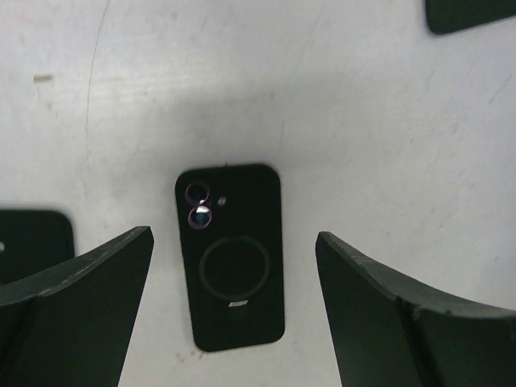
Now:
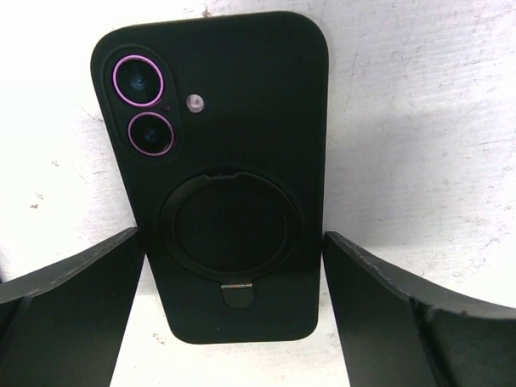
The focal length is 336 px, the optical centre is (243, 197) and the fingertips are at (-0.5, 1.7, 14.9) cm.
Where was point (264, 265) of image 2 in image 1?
[254, 290]
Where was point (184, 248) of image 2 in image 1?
[209, 280]
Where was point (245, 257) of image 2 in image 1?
[243, 284]
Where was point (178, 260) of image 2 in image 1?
[206, 288]
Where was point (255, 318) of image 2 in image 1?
[248, 328]
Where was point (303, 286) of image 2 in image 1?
[276, 305]
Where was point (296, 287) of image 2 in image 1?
[272, 306]
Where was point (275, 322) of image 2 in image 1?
[260, 331]
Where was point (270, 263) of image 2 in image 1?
[257, 288]
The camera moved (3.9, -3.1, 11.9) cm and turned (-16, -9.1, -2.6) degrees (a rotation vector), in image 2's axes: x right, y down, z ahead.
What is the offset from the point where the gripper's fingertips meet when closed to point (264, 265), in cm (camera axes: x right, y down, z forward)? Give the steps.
Match in image 1: (254, 290)
Lens distortion: small
With the camera's turn undone = (254, 290) rotated by (16, 9.1, 2.6) degrees = (305, 196)
Disparity in y = 196 - 265 = -69 px
Pixels from centre = 196 - 197 = -1 px
Depth = (focal length * move down - pixels from centre * move ahead) / disparity = (336 * (-3.1) - (-1) * 11.9) / (-69) = (-1041.6 - (-11.9)) / (-69) = -1029.7 / (-69) = 14.9 cm
Right of the camera = (x - centre x) * depth / focal length = (264 - 243) * 14.9 / 336 = 0.9 cm
Down from the camera = (y - centre y) * depth / focal length = (265 - 197) * 14.9 / 336 = 3.0 cm
From the fingertips = (right, down, depth) - fingertips = (0.9, 3.0, 14.9) - (-0.5, 1.7, 14.9) = (1.4, 1.3, 0.0) cm
Is that point where the fingertips would close? yes
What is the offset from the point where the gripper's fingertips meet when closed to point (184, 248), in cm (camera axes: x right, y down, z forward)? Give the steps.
Match in image 1: (209, 280)
Lens distortion: small
With the camera's turn undone = (209, 280) rotated by (16, 9.1, 2.6) degrees = (262, 184)
Disparity in x = 262 - 184 = 78 px
Pixels from centre = 262 - 243 = 19 px
Depth = (focal length * move right - pixels from centre * move ahead) / disparity = (336 * 3.9 - 19 * 11.9) / 78 = (1310.4 - 226.1) / 78 = 1084.3 / 78 = 13.9 cm
Right of the camera = (x - centre x) * depth / focal length = (184 - 243) * 13.9 / 336 = -2.4 cm
Down from the camera = (y - centre y) * depth / focal length = (248 - 197) * 13.9 / 336 = 2.1 cm
From the fingertips = (right, down, depth) - fingertips = (-2.4, 2.1, 13.9) - (-0.5, 1.7, 14.9) = (-1.9, 0.4, -1.0) cm
Is that point where the fingertips would close? yes
